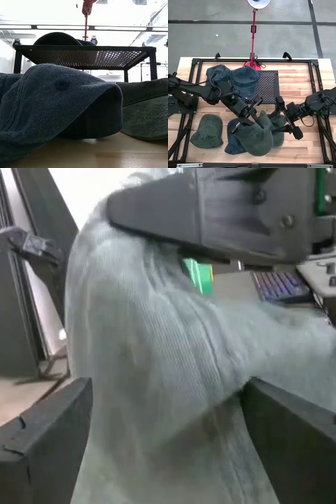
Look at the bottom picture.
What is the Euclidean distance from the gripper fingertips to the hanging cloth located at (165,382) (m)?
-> 0.004 m
